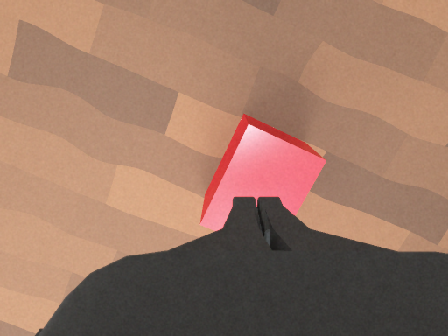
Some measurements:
Query: From this vantage point, how far off is the spot at pixel (136, 219)? Reply in plain English.
Result: The camera is 19.2 cm from the spot at pixel (136, 219).
Query: From this vantage point, how far off is the spot at pixel (155, 16)? Reply in plain English.
Result: The camera is 16.3 cm from the spot at pixel (155, 16).
Query: From this vantage point, how far off is the spot at pixel (112, 34)? Reply in plain English.
Result: The camera is 16.6 cm from the spot at pixel (112, 34).
Query: From this vantage point, how far off is the block at (260, 171)? Reply in plain English.
Result: The camera is 14.4 cm from the block at (260, 171).
Query: From this vantage point, how far off is the spot at pixel (116, 180)? Reply in plain English.
Result: The camera is 18.6 cm from the spot at pixel (116, 180).
